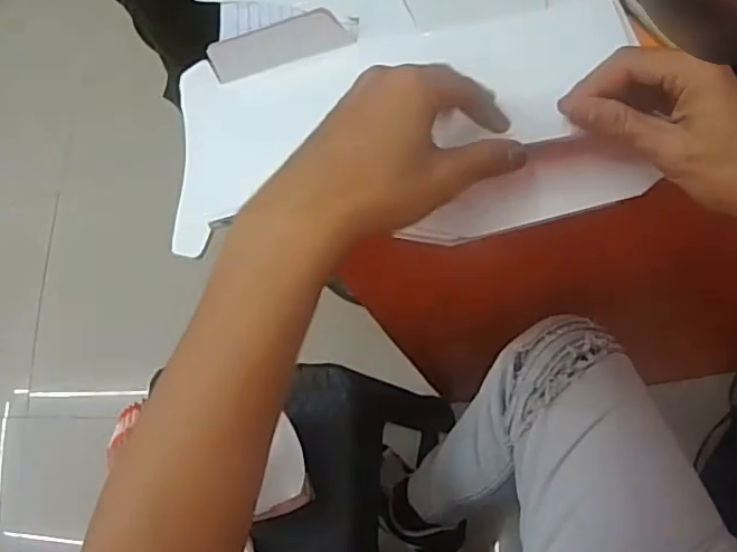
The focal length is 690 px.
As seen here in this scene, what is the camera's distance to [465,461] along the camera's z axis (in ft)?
2.492

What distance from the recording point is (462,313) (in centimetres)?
128.4

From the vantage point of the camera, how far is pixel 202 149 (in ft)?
1.567

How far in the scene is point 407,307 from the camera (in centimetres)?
132.6

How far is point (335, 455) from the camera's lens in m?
0.748

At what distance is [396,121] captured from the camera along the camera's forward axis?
314 millimetres

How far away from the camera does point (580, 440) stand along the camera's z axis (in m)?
0.567

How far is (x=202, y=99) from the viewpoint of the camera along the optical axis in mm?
491

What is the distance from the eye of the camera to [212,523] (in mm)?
278
